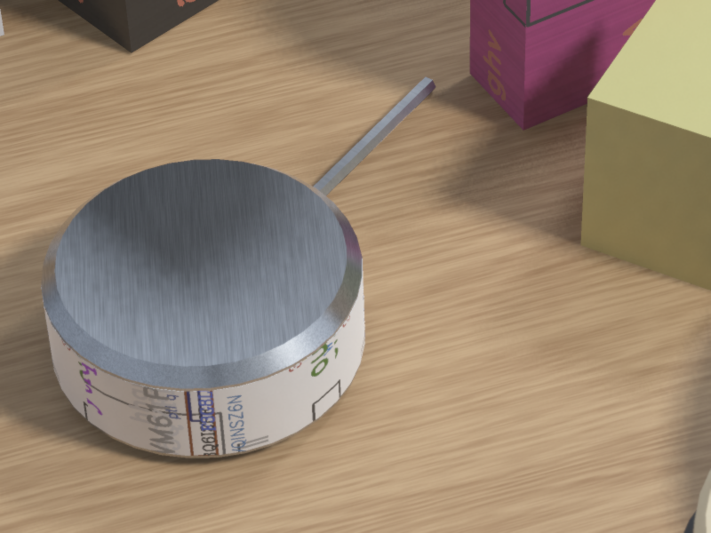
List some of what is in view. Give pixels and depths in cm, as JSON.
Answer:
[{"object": "can", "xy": [204, 307], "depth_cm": 68.8}]

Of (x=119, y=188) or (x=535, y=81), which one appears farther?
(x=535, y=81)

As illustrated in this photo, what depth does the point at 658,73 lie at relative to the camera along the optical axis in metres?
0.717

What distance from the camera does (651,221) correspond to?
28.74 inches

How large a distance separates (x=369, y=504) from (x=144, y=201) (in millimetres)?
104

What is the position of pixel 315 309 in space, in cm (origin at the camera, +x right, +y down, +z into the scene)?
(-1.0, 1.1, 68.7)

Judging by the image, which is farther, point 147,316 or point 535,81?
point 535,81

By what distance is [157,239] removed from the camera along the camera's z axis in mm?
707

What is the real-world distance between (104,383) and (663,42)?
0.179 meters

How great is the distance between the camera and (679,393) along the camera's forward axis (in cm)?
71.0

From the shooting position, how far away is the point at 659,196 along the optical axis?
2.369 feet

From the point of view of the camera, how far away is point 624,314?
0.731 meters

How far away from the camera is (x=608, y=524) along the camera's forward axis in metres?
0.679

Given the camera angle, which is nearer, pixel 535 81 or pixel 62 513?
pixel 62 513

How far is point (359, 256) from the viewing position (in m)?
0.705

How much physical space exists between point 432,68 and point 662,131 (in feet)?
0.386

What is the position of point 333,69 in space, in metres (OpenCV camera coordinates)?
(-0.007, -0.060, 0.806)

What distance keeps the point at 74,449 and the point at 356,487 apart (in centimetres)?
7.6
